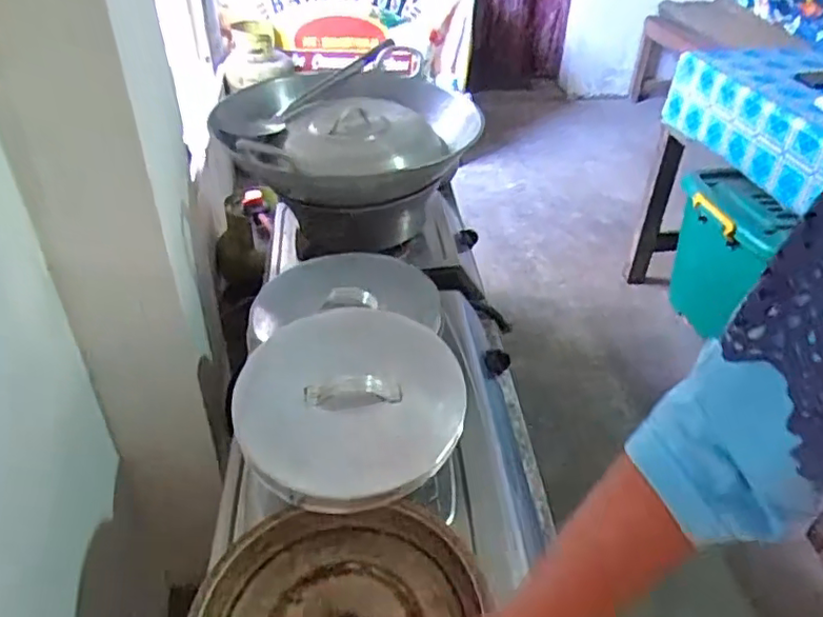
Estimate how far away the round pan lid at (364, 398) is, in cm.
70.5
